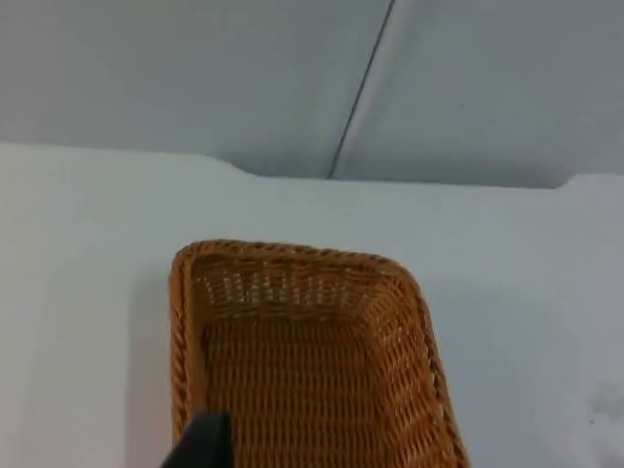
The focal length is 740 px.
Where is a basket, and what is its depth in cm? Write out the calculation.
Pixel: (195, 315)
Endpoints: (172, 386), (446, 386)
Apparent span = 446 − 172 = 274 px
True span ≈ 18.8 cm
Depth = focal length × true span ÷ apparent span = 740 × 18.8 ÷ 274 = 50.8 cm
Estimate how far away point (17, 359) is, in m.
0.523
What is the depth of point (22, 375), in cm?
51.5
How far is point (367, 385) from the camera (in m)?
0.551
